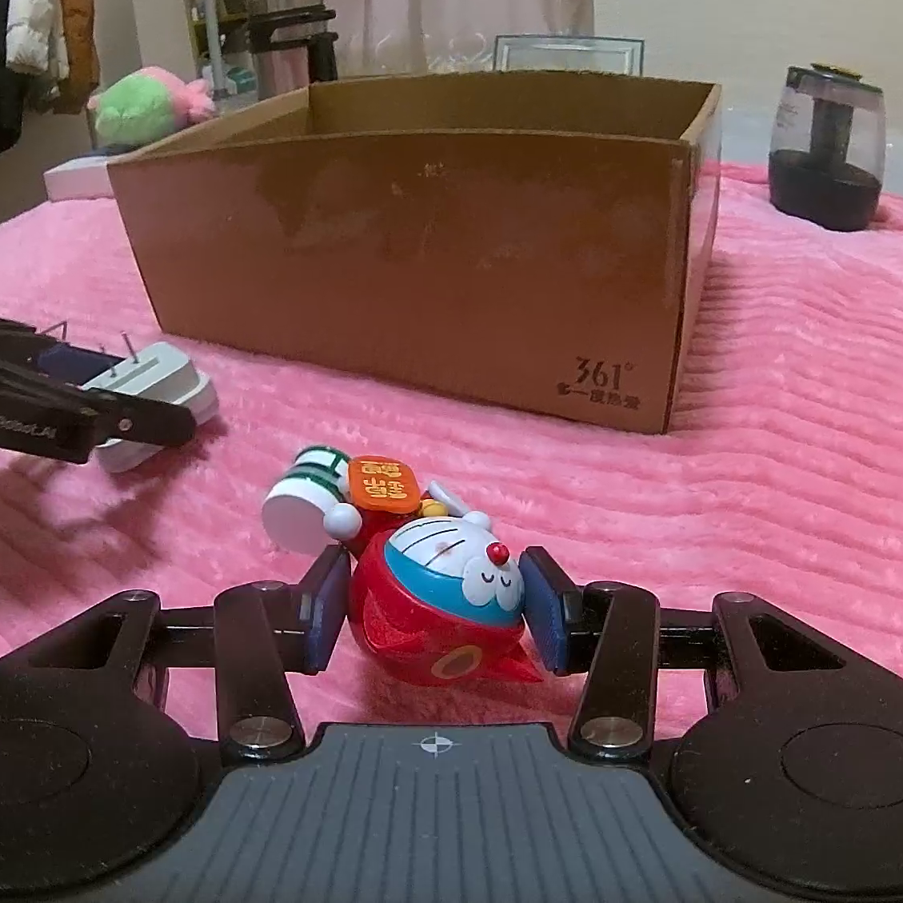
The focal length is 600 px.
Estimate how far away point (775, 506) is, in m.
0.20
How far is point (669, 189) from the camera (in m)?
0.18
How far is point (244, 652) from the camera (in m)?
0.07
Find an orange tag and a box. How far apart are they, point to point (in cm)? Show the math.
Orange tag: at (385, 485), depth ≈ 14.7 cm
Box: at (483, 237), depth ≈ 22.4 cm
Offset across the image ≈ 9.2 cm
Depth offset = 22.4 - 14.7 = 7.7 cm
Distance = √(offset across the image² + depth offset²) = √(9.2² + 7.7²) = 12.0 cm
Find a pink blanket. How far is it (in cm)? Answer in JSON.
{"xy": [865, 461], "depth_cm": 21.3}
